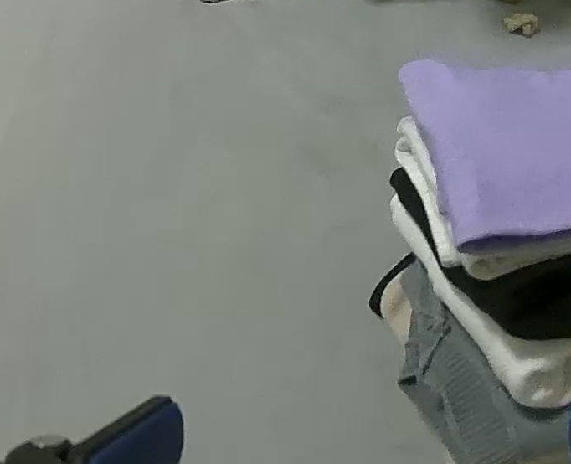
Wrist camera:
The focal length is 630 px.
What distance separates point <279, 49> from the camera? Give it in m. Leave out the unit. 0.66
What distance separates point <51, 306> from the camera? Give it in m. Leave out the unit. 0.47
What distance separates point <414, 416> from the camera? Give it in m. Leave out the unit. 0.38
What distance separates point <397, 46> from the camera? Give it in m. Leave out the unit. 0.63
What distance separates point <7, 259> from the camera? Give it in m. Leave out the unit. 0.51
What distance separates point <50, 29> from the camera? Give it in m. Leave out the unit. 0.77
